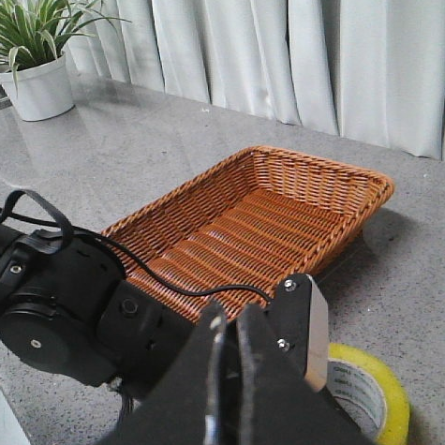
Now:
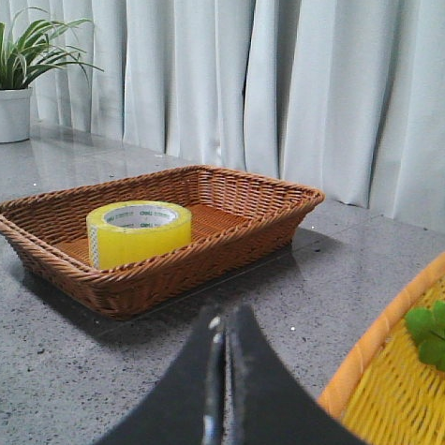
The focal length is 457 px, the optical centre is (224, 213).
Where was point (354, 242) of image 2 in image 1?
[430, 219]
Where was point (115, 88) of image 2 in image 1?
[147, 37]
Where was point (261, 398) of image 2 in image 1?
on the gripper
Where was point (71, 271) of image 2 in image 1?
hidden
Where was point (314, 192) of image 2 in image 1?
[382, 182]
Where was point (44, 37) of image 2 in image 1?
[64, 0]
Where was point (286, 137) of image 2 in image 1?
[341, 86]
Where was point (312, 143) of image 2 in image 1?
[372, 93]
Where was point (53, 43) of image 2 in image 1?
[74, 1]
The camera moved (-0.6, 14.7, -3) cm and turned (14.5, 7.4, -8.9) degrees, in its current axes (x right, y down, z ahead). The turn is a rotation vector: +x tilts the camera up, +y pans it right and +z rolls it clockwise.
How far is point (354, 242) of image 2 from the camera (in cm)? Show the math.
Match in image 1: (430, 219)
Lens distortion: small
Corrected for the turn = (430, 219) rotated by (-14.5, -7.4, 8.9) degrees = (357, 362)
Disparity in y = 362 - 242 = 120 px
Pixels from centre = 362 - 213 = 149 px
Depth = (focal length * move down - pixels from centre * move ahead) / disparity = (457 * 14.7 - 149 * (-3)) / 120 = (6717.9 - (-447)) / 120 = 7164.9 / 120 = 59.7 cm
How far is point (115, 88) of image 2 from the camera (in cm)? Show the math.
Match in image 1: (147, 37)
Lens distortion: small
Corrected for the turn = (147, 37) rotated by (-14.5, -7.4, 8.9) degrees = (110, 144)
Disparity in y = 144 - 88 = 56 px
Pixels from centre = 144 - 213 = -69 px
Depth = (focal length * move down - pixels from centre * move ahead) / disparity = (457 * 14.7 - (-69) * (-3)) / 56 = (6717.9 - 207) / 56 = 6510.9 / 56 = 116.3 cm
